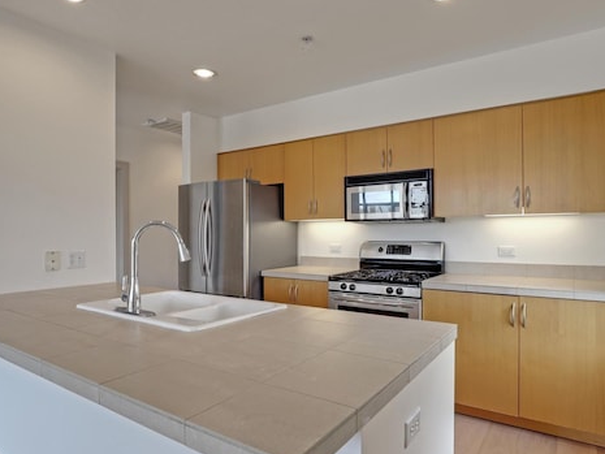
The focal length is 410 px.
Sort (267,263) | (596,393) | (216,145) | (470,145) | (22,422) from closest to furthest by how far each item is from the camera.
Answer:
(22,422) < (596,393) < (470,145) < (267,263) < (216,145)

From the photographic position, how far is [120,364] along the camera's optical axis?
107 centimetres

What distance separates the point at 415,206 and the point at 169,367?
98.3 inches

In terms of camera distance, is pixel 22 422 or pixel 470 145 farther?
pixel 470 145

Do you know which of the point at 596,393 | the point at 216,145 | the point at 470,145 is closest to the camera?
the point at 596,393

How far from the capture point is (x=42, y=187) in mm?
2512

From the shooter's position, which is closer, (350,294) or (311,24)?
(311,24)

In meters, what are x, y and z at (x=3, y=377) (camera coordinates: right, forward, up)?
(-1.37, 1.88, -0.69)

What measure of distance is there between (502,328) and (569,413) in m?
0.56

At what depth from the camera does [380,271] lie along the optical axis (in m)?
3.44

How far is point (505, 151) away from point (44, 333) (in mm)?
2830

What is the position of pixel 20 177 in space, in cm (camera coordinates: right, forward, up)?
(-167, 242, 29)

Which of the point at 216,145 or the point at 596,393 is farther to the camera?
the point at 216,145

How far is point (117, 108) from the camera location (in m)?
4.29

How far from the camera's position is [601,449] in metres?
2.30

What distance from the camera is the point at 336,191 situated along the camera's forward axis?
142 inches

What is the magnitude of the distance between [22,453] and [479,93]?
3385 millimetres

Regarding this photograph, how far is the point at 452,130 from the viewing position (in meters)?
3.03

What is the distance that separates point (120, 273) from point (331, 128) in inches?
135

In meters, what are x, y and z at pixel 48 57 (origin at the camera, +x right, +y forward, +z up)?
(-1.58, 2.54, 1.06)

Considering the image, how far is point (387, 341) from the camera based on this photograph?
1246mm

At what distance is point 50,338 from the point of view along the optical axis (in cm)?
133

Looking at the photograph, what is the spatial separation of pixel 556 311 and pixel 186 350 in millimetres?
2184
